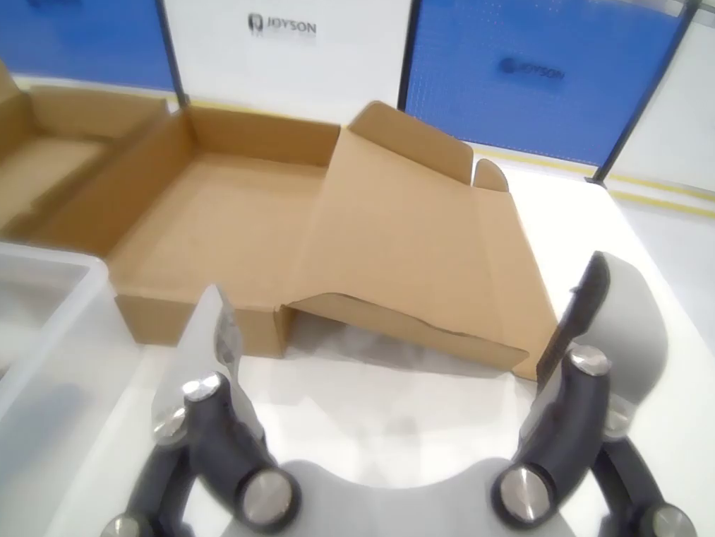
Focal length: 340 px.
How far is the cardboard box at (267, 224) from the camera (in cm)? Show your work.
Real size ~ 49.3 cm
Endpoints: (63, 207), (529, 246)
Size in pixels = sqrt((529 - 63)**2 + (246 - 207)**2) = 468 px
Depth = focal length * real size / size in pixels = 340 * 49.3 / 468 = 35.8 cm
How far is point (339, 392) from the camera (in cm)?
27.6
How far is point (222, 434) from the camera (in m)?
0.069
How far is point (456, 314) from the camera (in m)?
0.306
